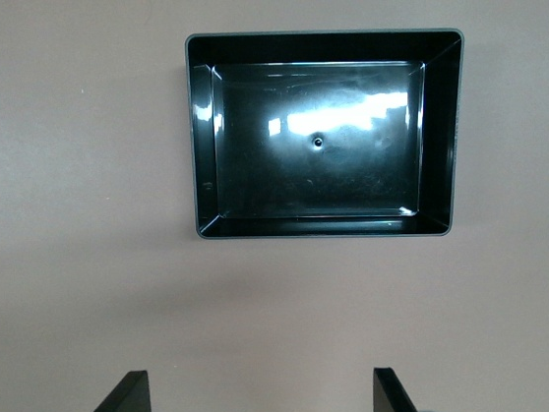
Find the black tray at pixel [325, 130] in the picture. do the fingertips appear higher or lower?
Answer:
The fingertips are lower in the picture.
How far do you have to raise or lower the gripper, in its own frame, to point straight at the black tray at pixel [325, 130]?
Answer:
It's 16.9 centimeters up in the gripper's frame.
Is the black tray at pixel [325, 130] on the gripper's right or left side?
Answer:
Right, as far as I can tell.
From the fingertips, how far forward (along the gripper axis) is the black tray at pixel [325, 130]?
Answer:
40.6 centimeters forward.
